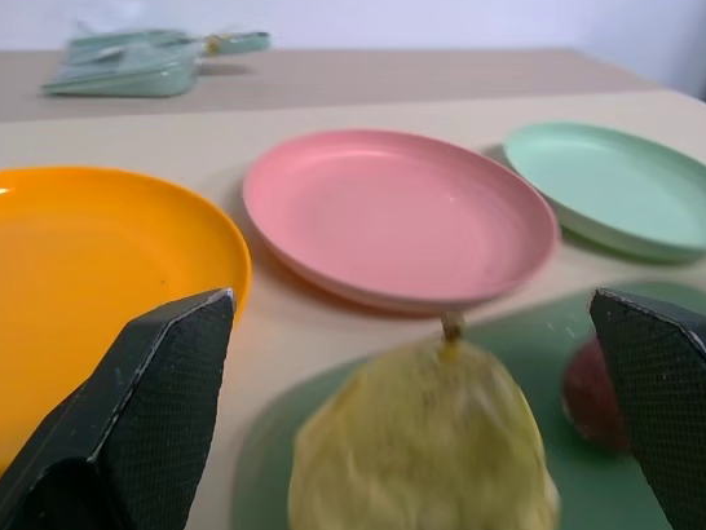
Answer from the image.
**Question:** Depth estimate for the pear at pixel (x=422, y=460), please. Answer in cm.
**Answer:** ~11.2cm

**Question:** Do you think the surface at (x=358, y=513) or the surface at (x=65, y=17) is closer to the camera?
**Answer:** the surface at (x=358, y=513)

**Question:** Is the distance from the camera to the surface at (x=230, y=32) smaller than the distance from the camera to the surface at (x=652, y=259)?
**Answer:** no

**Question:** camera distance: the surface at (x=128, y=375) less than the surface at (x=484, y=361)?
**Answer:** yes

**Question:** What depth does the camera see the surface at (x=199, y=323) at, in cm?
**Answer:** ~8.4cm

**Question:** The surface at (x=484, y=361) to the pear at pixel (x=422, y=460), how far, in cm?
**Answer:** ~2.8cm

